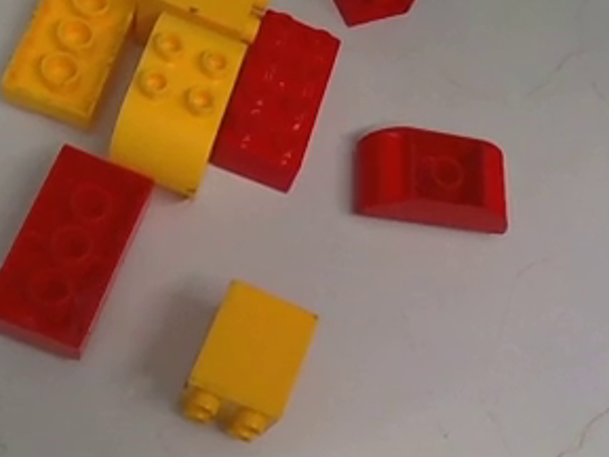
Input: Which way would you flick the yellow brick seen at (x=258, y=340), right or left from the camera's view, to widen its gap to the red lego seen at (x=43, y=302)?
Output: right
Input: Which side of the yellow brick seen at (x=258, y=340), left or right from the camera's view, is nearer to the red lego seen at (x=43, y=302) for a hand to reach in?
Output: left
